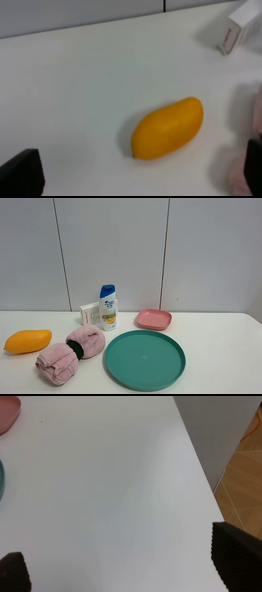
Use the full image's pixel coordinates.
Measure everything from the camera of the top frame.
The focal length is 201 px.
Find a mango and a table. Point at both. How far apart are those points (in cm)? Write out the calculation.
Mango: at (168, 128), depth ≈ 30.6 cm
Table: at (61, 81), depth ≈ 43.2 cm
Gap in the image plane ≈ 21.8 cm
Depth gap = 43.2 - 30.6 = 12.6 cm
Total distance = sqrt(gap in the image plane^2 + depth gap^2) = sqrt(21.8^2 + 12.6^2) = 25.2 cm
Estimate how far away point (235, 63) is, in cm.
40.4
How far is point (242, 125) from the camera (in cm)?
35.0
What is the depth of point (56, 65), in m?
0.45
